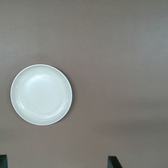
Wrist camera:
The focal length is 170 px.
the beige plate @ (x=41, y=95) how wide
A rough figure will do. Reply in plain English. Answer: In reality, the beige plate @ (x=41, y=95) is 201 mm wide.
